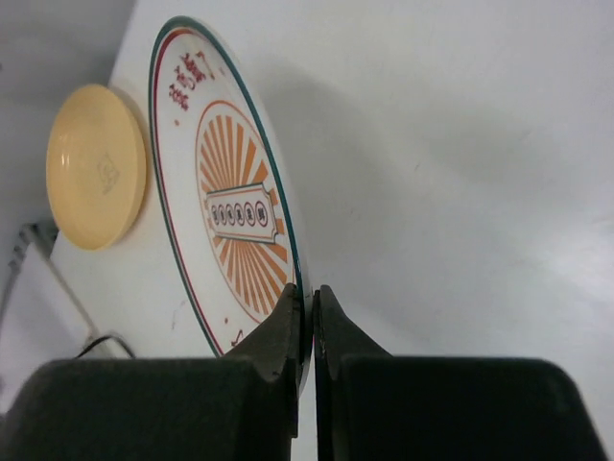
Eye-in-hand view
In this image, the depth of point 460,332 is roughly 257 mm.
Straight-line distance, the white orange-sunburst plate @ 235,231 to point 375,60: 175 mm.
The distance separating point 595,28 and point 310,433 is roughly 349 mm.
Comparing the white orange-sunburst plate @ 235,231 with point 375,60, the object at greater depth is point 375,60.
